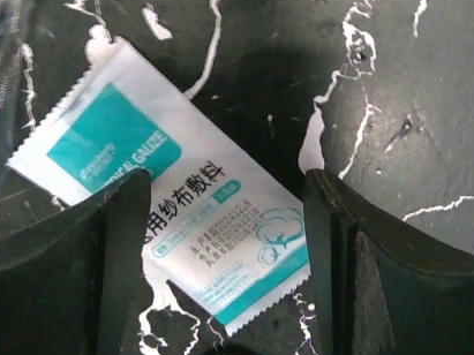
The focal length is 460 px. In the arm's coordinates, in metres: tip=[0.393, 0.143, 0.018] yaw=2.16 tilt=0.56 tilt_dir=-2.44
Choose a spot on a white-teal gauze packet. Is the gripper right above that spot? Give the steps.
White-teal gauze packet: at (225, 241)
Going straight down, the gripper lands at: (226, 175)
Error right in the image ≈ -0.001 m
Error up in the image ≈ -0.026 m
Image right, in the arm's axes = (cos(yaw), sin(yaw)) = (cos(2.16), sin(2.16)) = (-0.556, 0.831)
Image up, in the arm's axes = (-sin(yaw), cos(yaw)) = (-0.831, -0.556)
Move = error right × image right + error up × image up = -0.001 × (-0.556, 0.831) + (-0.026) × (-0.831, -0.556) = (0.022, 0.014) m
Goal = tip + move = (0.393, 0.143) + (0.022, 0.014) = (0.415, 0.157) m
Length of the move = √(0.022² + 0.014²) = 0.026 m
Lined up (within 0.02 m)? 0.026 ≥ 0.02, so no
